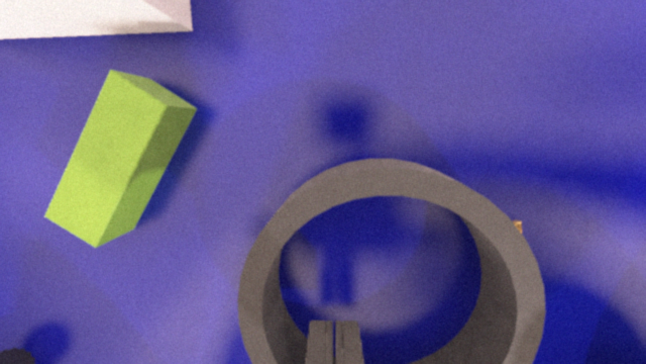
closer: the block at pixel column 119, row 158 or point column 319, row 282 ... the block at pixel column 119, row 158
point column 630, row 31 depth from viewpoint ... 9.6 cm
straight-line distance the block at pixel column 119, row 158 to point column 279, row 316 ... 7.5 cm
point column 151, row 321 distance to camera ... 12.7 cm
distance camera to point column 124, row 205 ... 10.3 cm
